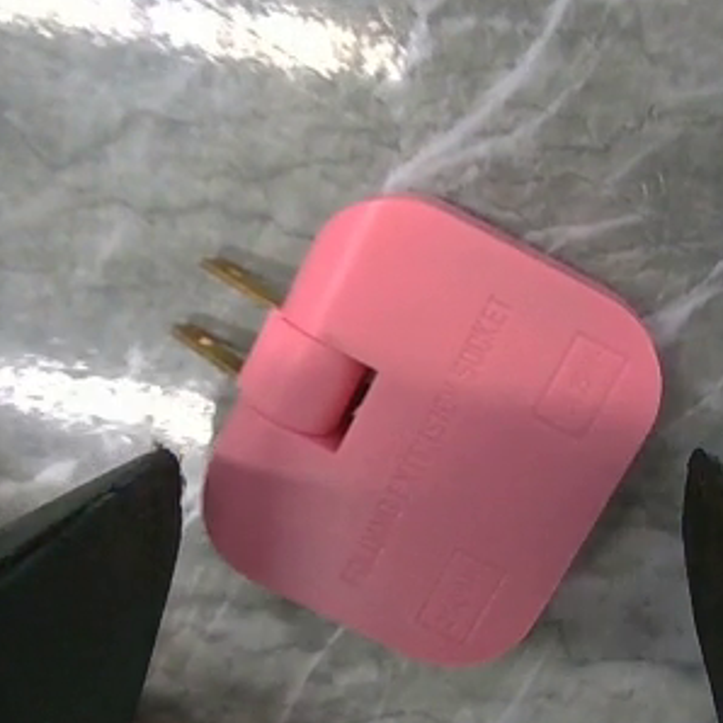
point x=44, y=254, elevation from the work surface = 0.0 cm
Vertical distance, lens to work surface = 15.2 cm
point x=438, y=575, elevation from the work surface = 1.7 cm
